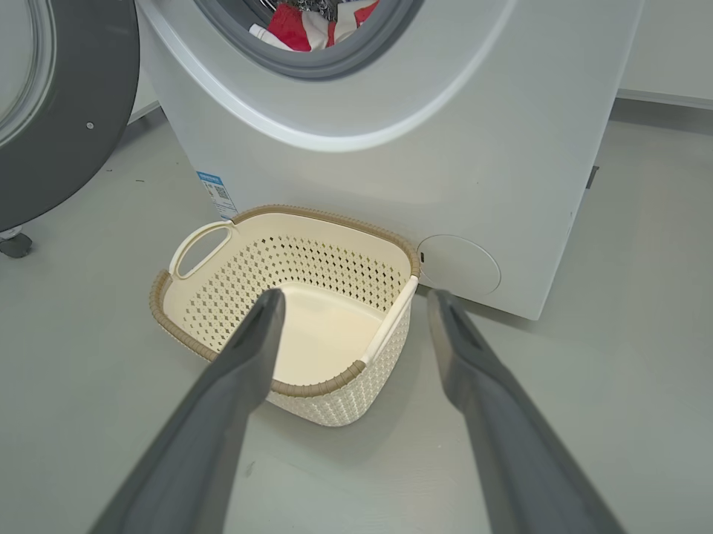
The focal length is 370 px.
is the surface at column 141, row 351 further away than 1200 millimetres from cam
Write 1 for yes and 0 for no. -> 0
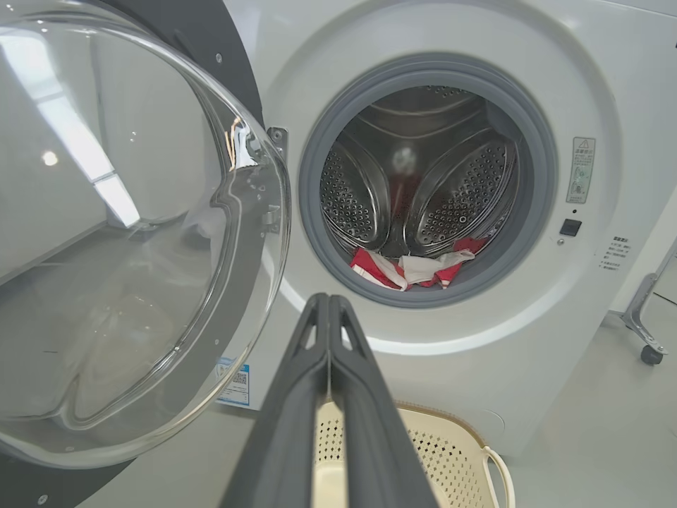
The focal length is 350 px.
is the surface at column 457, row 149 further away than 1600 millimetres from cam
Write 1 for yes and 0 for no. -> 0
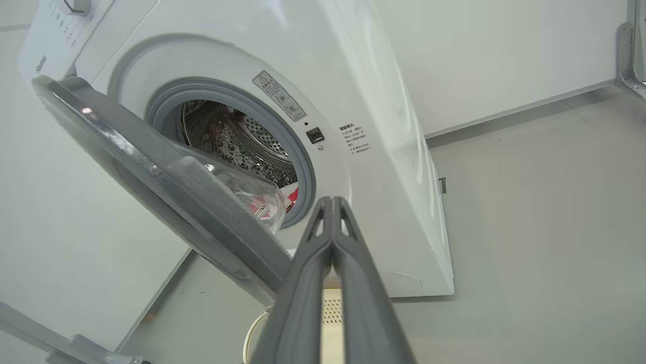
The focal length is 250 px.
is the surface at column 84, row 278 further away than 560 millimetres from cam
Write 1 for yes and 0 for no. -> 1
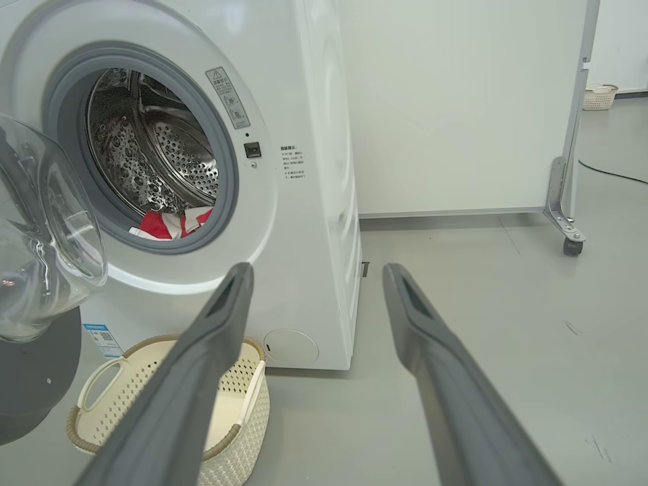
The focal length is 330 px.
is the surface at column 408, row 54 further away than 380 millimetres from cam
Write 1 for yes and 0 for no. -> 1
